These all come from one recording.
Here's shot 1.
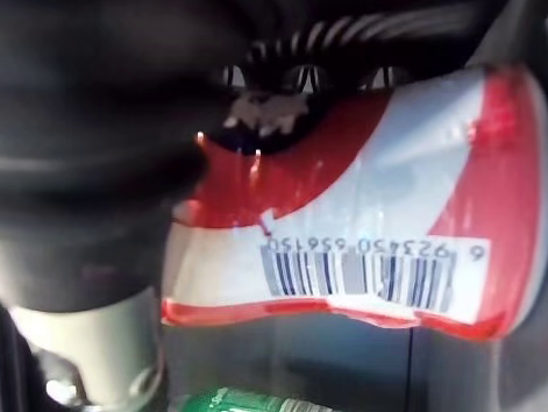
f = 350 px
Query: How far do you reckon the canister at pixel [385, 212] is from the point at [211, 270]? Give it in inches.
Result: 1.8 inches
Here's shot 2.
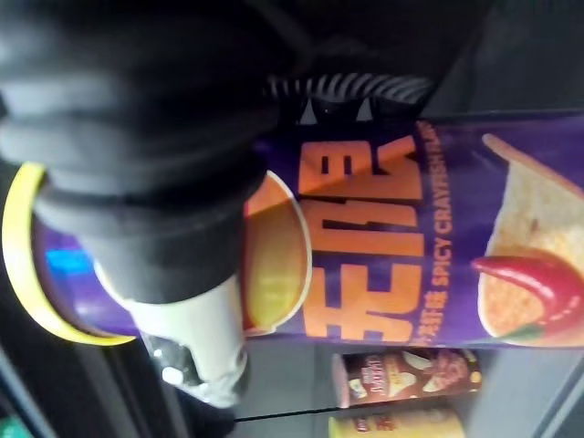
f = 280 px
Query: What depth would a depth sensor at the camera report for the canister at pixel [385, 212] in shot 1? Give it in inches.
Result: 3.0 inches
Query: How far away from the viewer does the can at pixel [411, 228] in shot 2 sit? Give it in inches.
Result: 2.9 inches
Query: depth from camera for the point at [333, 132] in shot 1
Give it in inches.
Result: 3.3 inches
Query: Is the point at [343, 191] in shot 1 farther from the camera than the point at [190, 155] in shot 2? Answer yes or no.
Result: Yes
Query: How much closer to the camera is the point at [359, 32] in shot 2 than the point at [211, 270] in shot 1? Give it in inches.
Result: 1.3 inches
